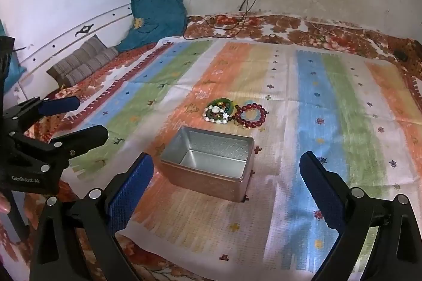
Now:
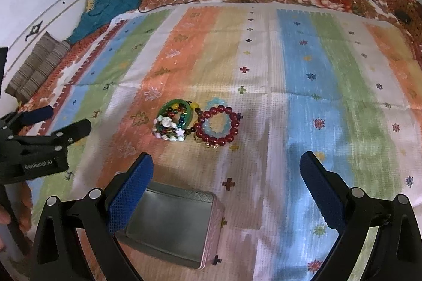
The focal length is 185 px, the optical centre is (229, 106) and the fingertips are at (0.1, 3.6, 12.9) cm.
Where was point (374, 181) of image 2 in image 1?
[362, 161]
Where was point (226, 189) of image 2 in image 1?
[255, 152]
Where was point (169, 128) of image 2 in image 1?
[217, 113]
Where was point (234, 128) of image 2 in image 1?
[262, 117]
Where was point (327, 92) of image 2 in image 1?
[327, 104]
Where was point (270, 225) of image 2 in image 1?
[285, 174]
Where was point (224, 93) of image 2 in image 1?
[256, 98]
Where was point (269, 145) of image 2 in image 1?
[285, 130]
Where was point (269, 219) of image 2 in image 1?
[285, 170]
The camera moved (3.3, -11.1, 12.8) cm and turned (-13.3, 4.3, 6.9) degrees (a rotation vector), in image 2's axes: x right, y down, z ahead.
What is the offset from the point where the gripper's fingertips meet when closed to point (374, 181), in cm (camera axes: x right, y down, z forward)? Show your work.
In image 1: (362, 161)
Lens distortion: too large to triangulate
Estimated depth ≈ 20.3 cm
Right of the camera ≈ 22.3 cm
Down from the camera ≈ 11.7 cm
From the fingertips = (right, down, depth) - fingertips = (22.3, 11.7, 20.3) - (0.1, 3.6, 12.9) = (22.2, 8.1, 7.4) cm
Between the fingers? no
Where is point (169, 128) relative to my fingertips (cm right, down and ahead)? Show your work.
In image 1: (217, 113)
Lens distortion: small
Without the rotation = (217, 113) rotated by (13.3, -4.3, -6.9) degrees = (201, 72)
Disparity in y = 72 - 128 = -56 px
Pixels from centre = 72 - 106 = -34 px
Depth = (focal length · move down - pixels from centre · move ahead) / disparity = (185 · (-11.1) - (-34) · 12.8) / (-56) = (-2053.5 - (-435.2)) / (-56) = -1618.3 / (-56) = 28.9 cm
Right of the camera ≈ -9.8 cm
Down from the camera ≈ 3.6 cm
From the fingertips = (right, down, depth) - fingertips = (-9.8, 3.6, 28.9) - (0.1, 3.6, 12.9) = (-9.9, 0.0, 16.0) cm
Between the fingers? no
